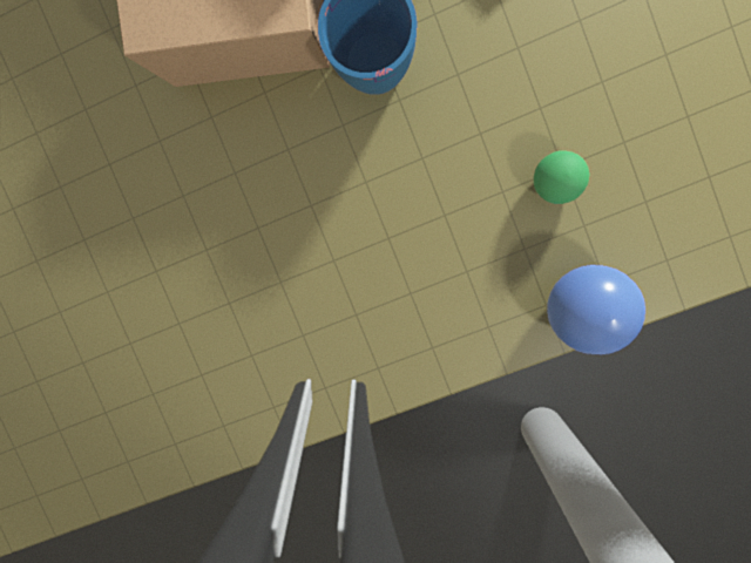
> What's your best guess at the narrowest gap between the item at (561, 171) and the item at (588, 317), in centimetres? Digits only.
5.0
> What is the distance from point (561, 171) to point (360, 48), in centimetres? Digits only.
18.3
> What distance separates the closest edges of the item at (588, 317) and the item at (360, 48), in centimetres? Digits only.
19.0
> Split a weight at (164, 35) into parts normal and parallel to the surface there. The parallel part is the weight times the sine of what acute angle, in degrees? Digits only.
0
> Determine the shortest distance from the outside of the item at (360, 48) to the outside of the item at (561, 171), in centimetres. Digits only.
12.1
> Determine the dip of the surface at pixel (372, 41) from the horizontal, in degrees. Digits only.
0
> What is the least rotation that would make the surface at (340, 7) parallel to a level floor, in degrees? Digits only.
87
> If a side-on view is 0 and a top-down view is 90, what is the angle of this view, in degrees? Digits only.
82
